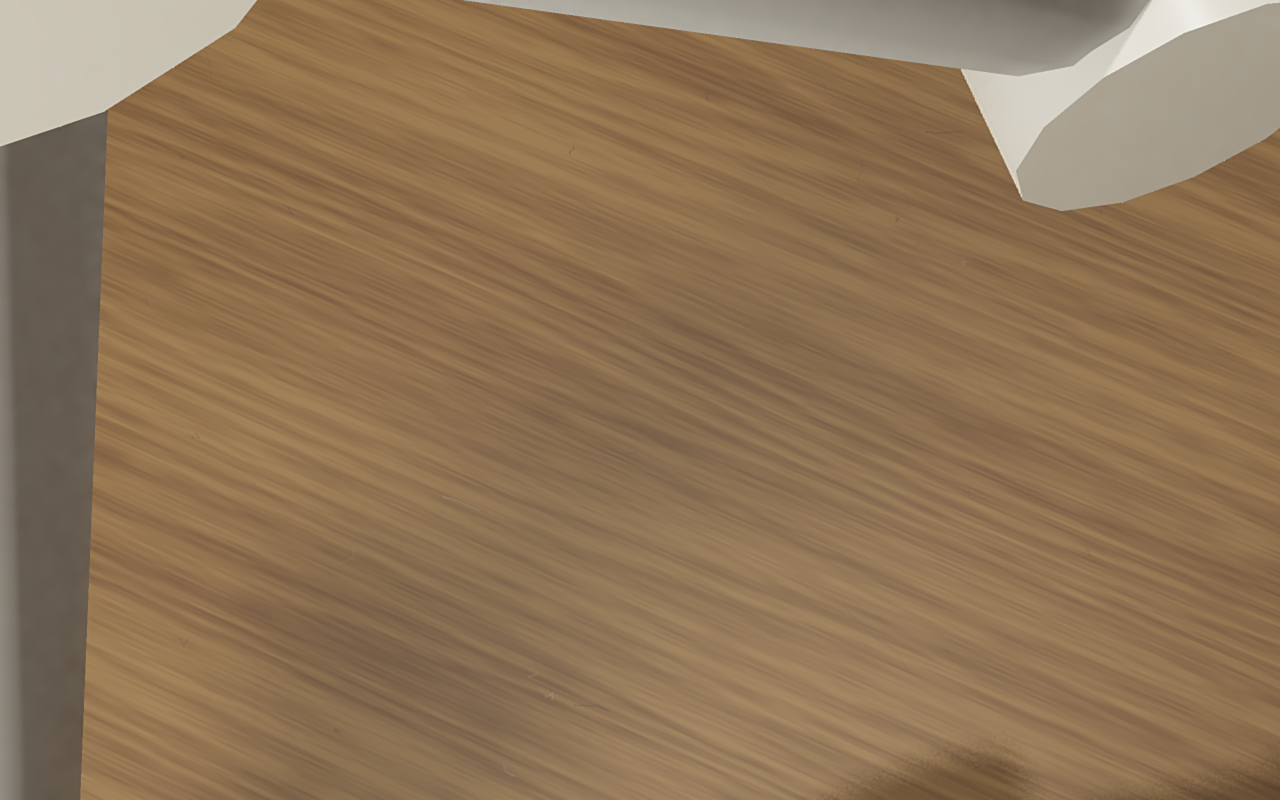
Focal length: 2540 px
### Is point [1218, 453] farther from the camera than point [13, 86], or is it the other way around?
point [1218, 453]

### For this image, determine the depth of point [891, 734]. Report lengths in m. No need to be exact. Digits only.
0.70

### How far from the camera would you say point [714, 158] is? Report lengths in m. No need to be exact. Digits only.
0.77

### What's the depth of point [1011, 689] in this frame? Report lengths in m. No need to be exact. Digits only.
0.71

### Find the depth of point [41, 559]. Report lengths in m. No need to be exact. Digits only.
0.29

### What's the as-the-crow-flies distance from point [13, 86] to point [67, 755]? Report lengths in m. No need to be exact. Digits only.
0.21

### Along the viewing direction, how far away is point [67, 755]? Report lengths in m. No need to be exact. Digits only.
0.37

